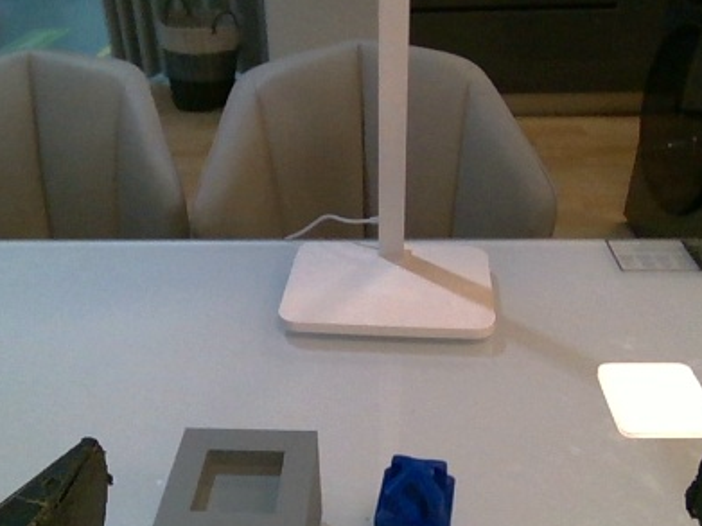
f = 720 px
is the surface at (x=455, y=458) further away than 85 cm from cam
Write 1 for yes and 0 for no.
0
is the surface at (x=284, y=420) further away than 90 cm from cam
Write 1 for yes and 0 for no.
0
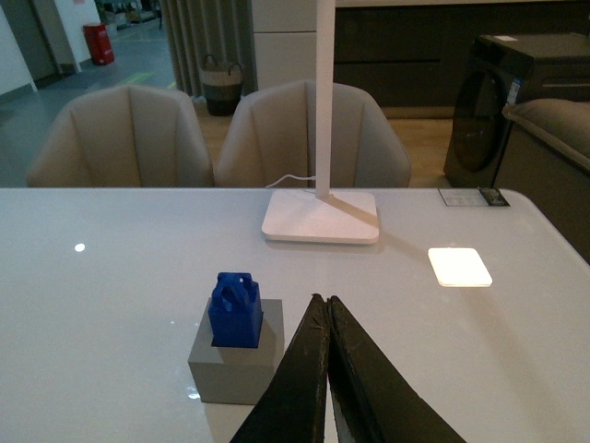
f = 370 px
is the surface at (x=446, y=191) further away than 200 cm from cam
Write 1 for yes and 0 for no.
0
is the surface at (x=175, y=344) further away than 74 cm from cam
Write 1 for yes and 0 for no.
0
